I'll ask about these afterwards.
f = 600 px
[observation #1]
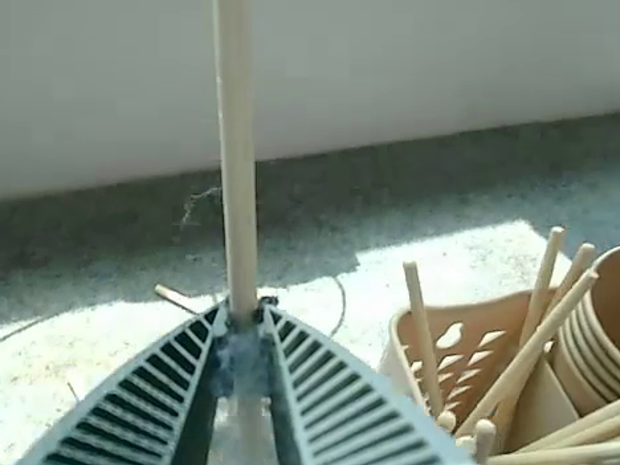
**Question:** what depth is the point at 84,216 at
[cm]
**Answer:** ~47.7 cm

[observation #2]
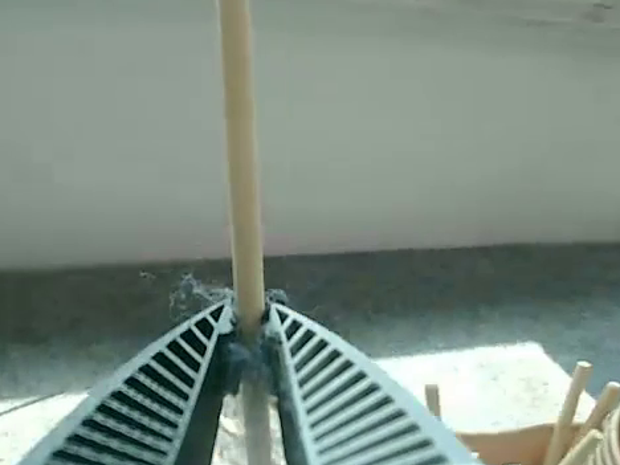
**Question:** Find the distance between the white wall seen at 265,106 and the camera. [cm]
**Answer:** ~45.9 cm

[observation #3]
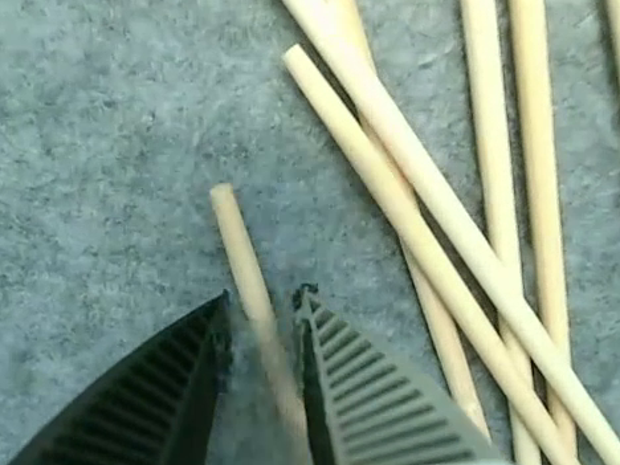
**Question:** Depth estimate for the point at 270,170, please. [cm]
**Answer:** ~12.1 cm

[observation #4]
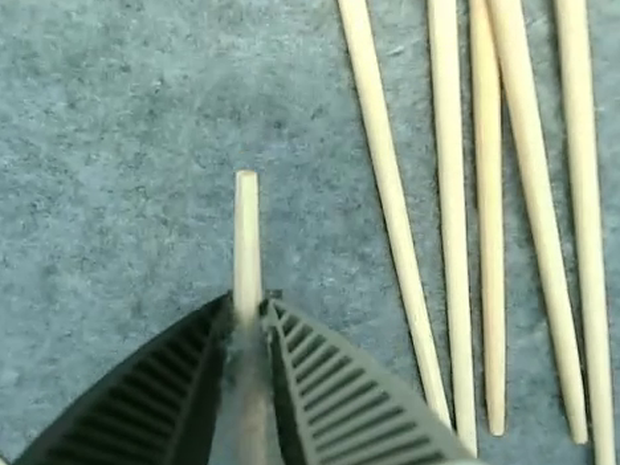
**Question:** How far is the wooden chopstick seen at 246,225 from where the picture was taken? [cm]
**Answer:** ~14.9 cm

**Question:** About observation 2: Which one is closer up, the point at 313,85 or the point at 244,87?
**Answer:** the point at 244,87

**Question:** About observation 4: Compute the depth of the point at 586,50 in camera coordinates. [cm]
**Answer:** ~13.6 cm

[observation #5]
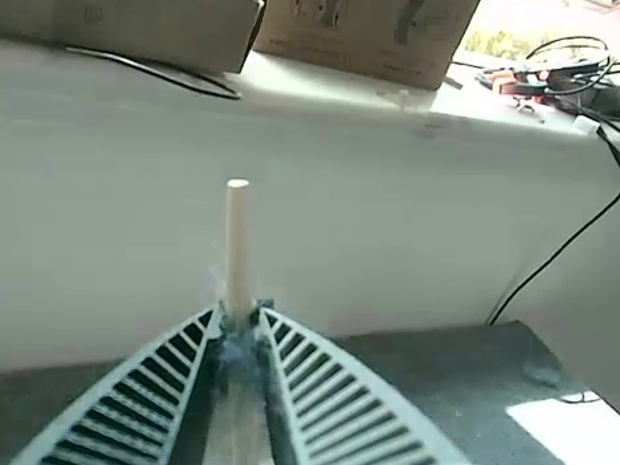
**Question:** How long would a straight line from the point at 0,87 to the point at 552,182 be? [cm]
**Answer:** ~55.0 cm

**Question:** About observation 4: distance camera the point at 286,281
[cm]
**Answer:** ~16.5 cm

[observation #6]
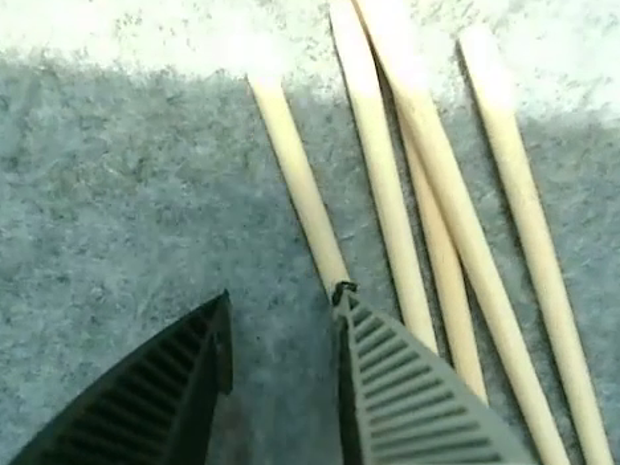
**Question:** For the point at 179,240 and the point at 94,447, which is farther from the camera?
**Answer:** the point at 179,240

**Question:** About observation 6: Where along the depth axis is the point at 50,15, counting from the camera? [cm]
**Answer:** ~10.8 cm

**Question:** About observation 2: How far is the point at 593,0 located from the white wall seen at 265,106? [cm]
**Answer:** ~26.2 cm

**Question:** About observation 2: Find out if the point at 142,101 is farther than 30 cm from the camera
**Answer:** yes

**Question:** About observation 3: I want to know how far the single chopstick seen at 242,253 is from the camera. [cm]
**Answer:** ~12.4 cm

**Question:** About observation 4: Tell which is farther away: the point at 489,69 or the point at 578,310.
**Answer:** the point at 578,310

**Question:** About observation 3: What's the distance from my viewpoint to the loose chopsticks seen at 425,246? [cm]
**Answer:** ~12.2 cm

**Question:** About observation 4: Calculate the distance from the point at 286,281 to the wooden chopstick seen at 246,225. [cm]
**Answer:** ~2.4 cm

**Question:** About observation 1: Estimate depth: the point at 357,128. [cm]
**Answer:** ~58.3 cm

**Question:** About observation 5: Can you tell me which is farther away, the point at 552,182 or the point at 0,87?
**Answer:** the point at 552,182

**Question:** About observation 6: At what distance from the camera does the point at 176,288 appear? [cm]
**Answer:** ~12.6 cm

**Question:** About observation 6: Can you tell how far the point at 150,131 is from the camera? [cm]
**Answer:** ~11.6 cm

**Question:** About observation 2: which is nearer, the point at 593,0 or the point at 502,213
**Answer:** the point at 593,0

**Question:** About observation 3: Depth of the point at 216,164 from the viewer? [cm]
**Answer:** ~12.0 cm

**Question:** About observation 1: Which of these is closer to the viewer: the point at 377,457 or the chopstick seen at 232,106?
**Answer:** the point at 377,457

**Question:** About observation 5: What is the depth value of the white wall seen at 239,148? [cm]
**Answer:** ~46.4 cm

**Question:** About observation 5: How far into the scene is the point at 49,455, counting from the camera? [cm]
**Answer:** ~8.7 cm

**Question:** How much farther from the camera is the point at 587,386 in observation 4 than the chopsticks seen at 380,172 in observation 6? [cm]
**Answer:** 6.6 cm

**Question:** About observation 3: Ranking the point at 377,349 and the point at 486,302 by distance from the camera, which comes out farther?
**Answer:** the point at 486,302

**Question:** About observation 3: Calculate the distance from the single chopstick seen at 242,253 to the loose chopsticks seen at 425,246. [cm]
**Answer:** ~3.7 cm

